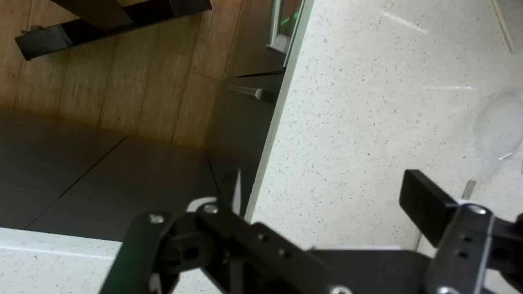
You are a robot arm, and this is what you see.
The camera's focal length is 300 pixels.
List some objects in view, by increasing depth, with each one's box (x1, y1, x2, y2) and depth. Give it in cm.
1. clear glass bowl: [474, 89, 523, 162], 45.3 cm
2. dark kitchen cabinet: [0, 188, 59, 229], 45.3 cm
3. dark kitchen cabinet: [0, 111, 125, 196], 72.3 cm
4. dark kitchen cabinet: [29, 137, 217, 241], 75.1 cm

